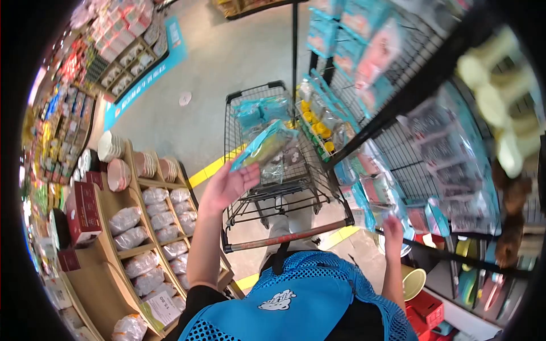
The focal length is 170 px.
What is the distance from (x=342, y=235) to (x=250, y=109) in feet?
3.971

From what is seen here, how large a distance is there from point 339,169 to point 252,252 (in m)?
0.980

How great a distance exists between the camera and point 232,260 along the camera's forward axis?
1.341 metres

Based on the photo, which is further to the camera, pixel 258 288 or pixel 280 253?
pixel 280 253

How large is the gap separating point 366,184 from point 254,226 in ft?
3.215

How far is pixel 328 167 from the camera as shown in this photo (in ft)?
4.354

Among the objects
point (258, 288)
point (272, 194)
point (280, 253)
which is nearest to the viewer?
point (258, 288)

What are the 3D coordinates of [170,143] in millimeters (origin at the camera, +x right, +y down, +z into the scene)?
(-1342, -341, 1680)

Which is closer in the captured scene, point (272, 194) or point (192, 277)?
point (192, 277)

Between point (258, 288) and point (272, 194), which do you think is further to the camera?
point (272, 194)

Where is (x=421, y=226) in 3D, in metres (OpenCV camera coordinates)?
(0.533, 0.211, 0.509)

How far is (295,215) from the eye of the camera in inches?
54.84

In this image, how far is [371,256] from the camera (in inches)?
53.42

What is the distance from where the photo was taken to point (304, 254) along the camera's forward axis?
0.418 meters

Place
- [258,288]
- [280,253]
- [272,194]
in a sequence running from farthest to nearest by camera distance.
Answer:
[272,194]
[280,253]
[258,288]

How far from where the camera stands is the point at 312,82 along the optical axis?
82.7 cm

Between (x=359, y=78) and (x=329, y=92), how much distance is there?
0.485 m

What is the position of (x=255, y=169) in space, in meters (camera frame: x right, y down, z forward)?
(-0.069, -0.009, 0.389)

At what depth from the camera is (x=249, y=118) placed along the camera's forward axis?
912 millimetres

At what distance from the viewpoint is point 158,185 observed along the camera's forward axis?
3.204ft

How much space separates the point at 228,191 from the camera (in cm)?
38.4

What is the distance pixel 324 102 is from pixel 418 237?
1196 mm

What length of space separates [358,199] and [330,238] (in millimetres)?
539
